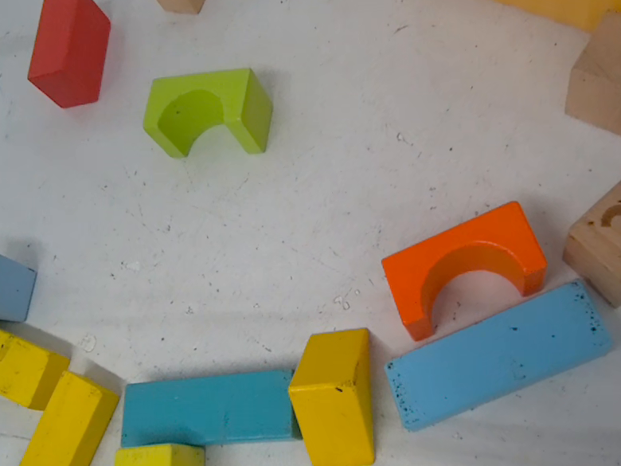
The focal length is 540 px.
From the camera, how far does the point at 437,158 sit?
0.267 metres

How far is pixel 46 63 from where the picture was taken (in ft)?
1.151

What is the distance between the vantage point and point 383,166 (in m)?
0.276

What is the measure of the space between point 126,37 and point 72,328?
0.605 ft

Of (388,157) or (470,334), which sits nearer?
(470,334)

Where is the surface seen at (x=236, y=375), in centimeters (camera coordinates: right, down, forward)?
(-3.4, 6.3, 24.4)

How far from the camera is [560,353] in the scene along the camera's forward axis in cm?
20.0

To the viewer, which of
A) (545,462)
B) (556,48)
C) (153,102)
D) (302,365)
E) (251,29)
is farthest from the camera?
(251,29)

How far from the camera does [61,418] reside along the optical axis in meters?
0.269

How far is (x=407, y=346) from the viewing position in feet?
0.775

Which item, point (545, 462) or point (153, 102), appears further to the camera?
point (153, 102)

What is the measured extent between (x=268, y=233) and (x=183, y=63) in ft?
0.426

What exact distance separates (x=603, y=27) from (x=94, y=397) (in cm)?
28.1

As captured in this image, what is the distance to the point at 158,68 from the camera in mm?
358

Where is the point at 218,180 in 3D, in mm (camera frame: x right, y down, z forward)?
(-51, -25, 309)

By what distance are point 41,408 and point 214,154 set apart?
161mm

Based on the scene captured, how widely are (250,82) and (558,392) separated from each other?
20.4 centimetres

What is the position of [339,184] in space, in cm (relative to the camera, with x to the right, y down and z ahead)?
(1.5, -2.2, 28.1)

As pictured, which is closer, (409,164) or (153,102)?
(409,164)

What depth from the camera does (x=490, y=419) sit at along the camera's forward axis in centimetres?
21.3

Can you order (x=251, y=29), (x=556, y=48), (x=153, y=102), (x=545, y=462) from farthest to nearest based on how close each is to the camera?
(x=251, y=29) > (x=153, y=102) > (x=556, y=48) > (x=545, y=462)

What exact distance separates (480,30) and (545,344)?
159 mm

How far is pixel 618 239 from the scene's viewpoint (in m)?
0.195
